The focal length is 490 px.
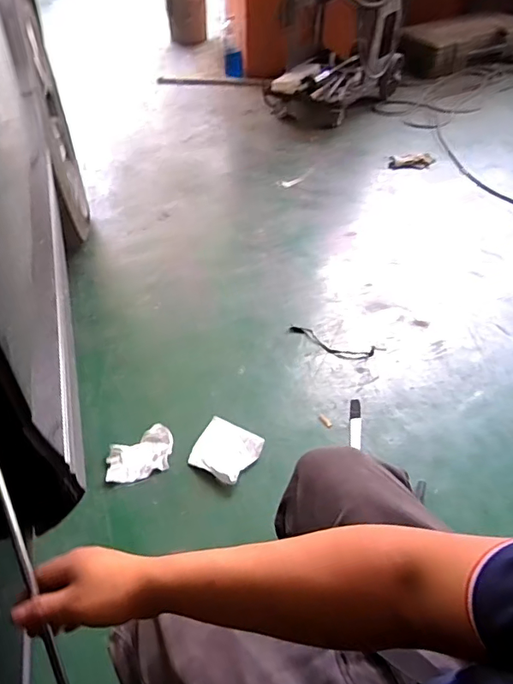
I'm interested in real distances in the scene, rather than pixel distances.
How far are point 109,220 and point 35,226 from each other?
1048 mm

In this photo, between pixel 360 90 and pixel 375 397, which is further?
pixel 360 90

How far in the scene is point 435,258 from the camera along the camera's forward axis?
5.350 feet

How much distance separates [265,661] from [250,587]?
15.7 centimetres

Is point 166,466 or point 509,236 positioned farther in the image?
point 509,236

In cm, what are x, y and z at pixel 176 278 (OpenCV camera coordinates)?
(-25.8, -19.4, 154.8)

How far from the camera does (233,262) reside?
158.3 cm

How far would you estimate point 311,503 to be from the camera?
663 millimetres

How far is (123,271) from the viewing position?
1561 millimetres

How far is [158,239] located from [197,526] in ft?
3.44

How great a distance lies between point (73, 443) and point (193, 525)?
48.2cm

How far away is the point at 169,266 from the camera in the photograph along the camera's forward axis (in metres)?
1.59

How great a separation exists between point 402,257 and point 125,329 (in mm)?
899

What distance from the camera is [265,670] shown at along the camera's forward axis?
0.49m

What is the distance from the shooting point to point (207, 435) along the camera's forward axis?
1128 mm

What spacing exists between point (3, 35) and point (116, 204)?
1079 mm

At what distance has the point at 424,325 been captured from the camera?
55.63 inches

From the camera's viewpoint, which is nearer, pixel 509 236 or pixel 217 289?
pixel 217 289

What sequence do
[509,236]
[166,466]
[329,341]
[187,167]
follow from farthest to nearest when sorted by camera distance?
[187,167], [509,236], [329,341], [166,466]

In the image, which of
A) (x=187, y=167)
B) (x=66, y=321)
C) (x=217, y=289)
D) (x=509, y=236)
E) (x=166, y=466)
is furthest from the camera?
(x=187, y=167)

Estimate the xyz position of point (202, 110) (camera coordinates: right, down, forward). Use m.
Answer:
(-0.270, -1.103, 2.418)

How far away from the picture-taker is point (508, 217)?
1.81 metres

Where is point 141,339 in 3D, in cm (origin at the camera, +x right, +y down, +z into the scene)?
(-33.3, -0.2, 138.0)
